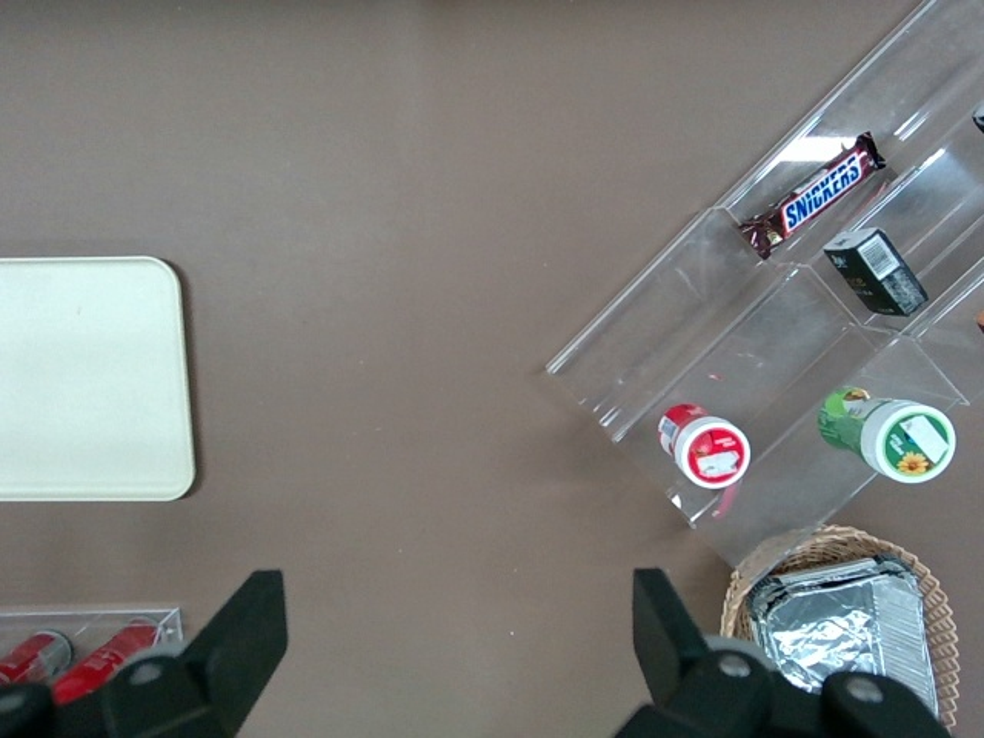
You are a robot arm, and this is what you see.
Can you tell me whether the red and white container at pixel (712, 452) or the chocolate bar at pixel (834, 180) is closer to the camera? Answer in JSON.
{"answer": "red and white container"}

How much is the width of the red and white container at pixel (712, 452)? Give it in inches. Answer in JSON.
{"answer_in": 2}

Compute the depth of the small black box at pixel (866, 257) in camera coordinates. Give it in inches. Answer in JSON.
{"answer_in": 18}

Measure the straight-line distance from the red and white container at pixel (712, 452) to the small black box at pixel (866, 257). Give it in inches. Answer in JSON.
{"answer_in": 8}

